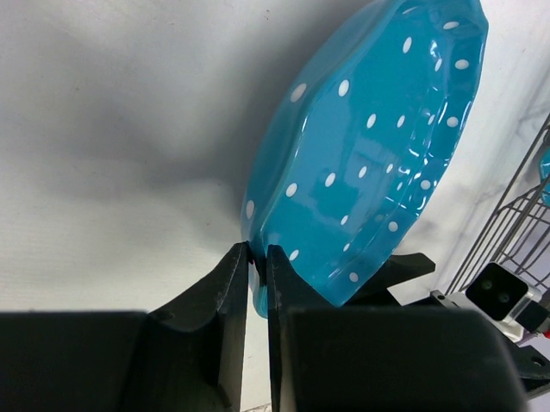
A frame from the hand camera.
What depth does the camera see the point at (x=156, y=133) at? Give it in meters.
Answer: 0.141m
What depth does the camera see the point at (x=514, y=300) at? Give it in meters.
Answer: 0.281m
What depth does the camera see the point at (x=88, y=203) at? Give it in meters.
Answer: 0.143m
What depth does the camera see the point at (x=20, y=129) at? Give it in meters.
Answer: 0.114m
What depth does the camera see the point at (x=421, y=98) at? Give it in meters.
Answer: 0.211m
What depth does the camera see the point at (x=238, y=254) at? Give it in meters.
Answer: 0.126m
